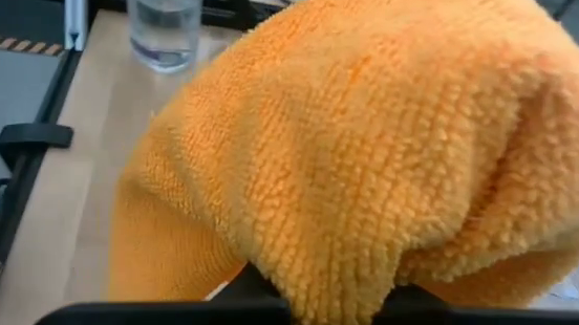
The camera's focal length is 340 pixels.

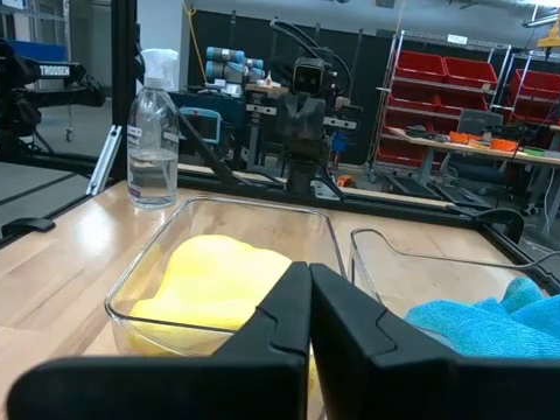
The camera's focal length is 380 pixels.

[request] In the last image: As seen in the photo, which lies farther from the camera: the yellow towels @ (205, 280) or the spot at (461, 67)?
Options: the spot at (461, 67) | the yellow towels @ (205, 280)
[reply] the spot at (461, 67)
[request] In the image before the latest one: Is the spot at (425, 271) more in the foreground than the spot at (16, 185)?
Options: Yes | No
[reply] Yes
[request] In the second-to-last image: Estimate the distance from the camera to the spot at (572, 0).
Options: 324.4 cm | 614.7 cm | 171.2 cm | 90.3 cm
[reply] 324.4 cm
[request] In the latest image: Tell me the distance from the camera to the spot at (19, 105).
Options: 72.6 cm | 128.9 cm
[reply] 72.6 cm
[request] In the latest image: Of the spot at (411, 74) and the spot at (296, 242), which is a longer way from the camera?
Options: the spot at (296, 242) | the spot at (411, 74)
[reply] the spot at (411, 74)
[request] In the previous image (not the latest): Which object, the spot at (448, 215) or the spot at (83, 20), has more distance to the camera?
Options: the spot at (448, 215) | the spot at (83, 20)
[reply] the spot at (83, 20)
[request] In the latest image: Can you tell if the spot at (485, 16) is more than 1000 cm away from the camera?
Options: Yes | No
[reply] No
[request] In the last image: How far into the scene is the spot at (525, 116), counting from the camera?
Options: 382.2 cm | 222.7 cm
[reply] 382.2 cm
